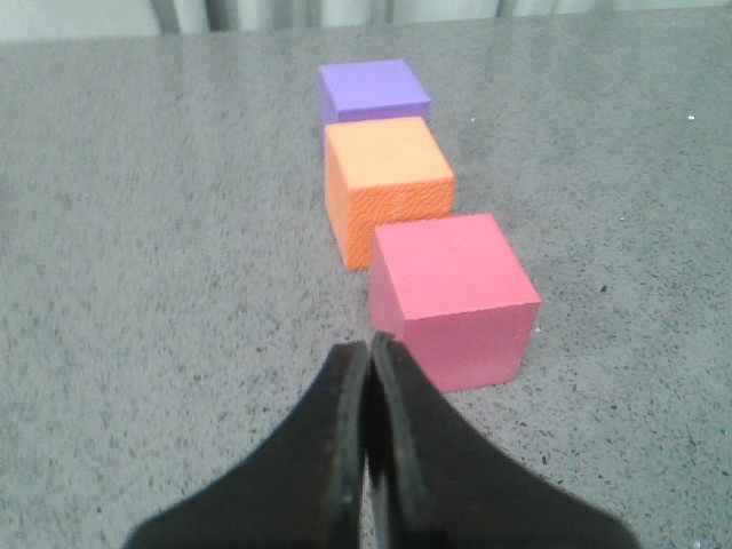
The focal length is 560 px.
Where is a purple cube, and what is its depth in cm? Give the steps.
Pixel: (373, 89)
Edge pixels: (319, 96), (423, 88)
Apparent size = sqrt((423 - 319)^2 + (96 - 88)^2) = 104 px
Actual size: about 7.0 cm
Distance = focal length * actual size / apparent size = 560 * 7.0 / 104 = 37.7 cm
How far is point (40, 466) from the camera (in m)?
0.236
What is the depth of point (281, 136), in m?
0.429
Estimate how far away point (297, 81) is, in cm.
49.5
